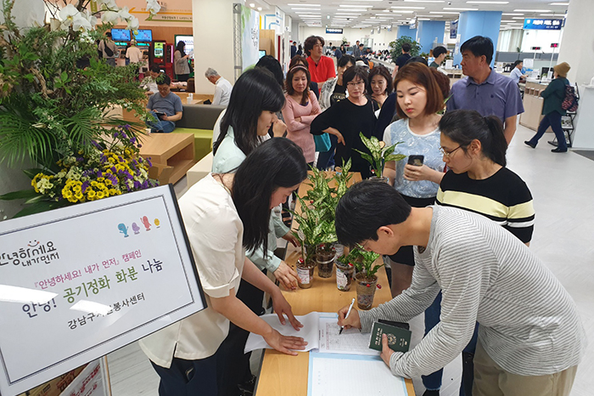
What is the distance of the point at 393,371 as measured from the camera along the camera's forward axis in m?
1.38

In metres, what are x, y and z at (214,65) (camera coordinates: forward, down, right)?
(8.21, -2.57, -1.61)

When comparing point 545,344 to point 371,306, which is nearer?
point 545,344

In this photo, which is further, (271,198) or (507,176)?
(507,176)

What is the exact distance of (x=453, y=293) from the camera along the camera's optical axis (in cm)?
121

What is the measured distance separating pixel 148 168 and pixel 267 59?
2757mm

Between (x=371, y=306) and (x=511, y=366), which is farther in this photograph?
(x=371, y=306)

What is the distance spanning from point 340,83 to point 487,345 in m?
4.96

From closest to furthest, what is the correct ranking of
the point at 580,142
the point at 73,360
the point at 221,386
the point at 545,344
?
1. the point at 73,360
2. the point at 545,344
3. the point at 221,386
4. the point at 580,142

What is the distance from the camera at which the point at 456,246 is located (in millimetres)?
1171

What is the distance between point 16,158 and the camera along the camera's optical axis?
155 cm

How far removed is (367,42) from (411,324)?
37576 millimetres

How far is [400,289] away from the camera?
92.6 inches

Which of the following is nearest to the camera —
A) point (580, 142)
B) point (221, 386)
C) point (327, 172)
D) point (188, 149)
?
point (221, 386)

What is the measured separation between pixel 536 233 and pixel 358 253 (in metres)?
3.38

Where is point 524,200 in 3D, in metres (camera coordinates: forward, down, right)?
(1.74, 0.01, 0.94)

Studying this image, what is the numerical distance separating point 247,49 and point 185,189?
3341mm

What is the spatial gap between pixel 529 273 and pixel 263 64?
3.64 meters

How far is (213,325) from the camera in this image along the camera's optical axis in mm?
1511

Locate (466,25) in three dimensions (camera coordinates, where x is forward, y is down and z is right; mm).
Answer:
(16562, -6785, 6652)

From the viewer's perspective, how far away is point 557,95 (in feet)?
24.1

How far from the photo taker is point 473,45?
333 centimetres

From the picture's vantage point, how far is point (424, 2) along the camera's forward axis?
43.6 ft
